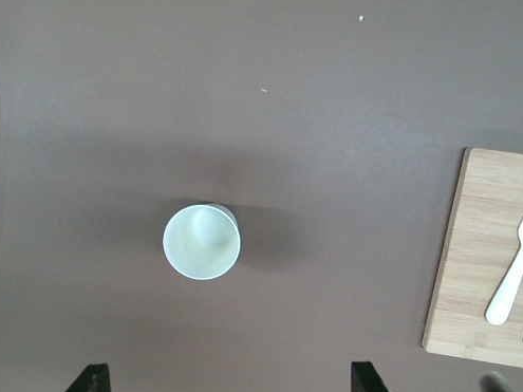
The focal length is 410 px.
How far is the cup beyond where the jaws currently end, along the gripper axis? About 32.5 cm
Is the cup on the left or right of the gripper as seen in the photo? Left
